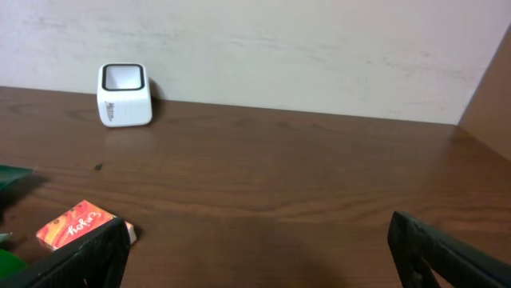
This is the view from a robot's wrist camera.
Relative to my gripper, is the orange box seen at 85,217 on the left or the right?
left
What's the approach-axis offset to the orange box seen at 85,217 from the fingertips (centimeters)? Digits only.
12.9
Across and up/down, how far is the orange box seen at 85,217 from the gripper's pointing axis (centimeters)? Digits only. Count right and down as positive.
[-16.8, 10.2]
